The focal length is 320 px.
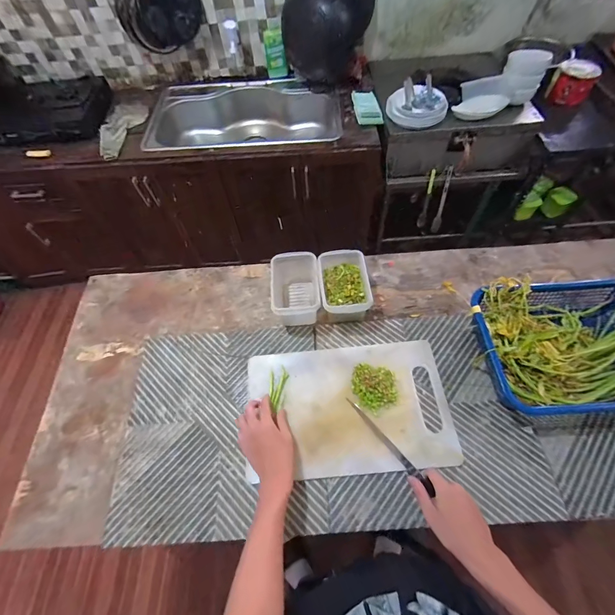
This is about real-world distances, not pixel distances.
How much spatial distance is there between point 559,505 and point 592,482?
3.21 inches

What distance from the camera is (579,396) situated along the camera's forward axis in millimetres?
623

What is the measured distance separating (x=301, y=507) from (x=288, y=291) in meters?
0.462

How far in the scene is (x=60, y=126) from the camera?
56.51 inches

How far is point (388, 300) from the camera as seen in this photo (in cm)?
77.6

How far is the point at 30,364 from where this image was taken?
5.555ft

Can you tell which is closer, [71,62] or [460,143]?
[460,143]

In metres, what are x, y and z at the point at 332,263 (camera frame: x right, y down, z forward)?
(0.068, -0.120, 0.867)

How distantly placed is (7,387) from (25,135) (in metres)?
1.226

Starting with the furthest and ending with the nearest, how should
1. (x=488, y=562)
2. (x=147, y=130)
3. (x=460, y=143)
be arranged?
(x=147, y=130) > (x=460, y=143) > (x=488, y=562)

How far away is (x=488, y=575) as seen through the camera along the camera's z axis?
1.390 ft

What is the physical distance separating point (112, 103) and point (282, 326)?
144.6 centimetres

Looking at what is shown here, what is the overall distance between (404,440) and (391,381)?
11.1 centimetres

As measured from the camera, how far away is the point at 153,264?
179.7 centimetres

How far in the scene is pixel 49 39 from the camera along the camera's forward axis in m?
1.424

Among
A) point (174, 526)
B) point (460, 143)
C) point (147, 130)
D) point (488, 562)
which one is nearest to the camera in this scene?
point (488, 562)

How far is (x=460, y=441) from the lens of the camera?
0.604 meters

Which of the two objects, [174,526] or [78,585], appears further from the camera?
[78,585]

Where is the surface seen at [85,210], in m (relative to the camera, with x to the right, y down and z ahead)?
(-1.086, -0.474, 1.562)

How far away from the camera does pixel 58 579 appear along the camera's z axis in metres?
1.344

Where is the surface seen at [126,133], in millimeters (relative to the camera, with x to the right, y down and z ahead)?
(-776, -745, 1373)

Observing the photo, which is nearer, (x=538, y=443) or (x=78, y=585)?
(x=538, y=443)

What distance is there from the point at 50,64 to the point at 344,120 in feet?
4.565
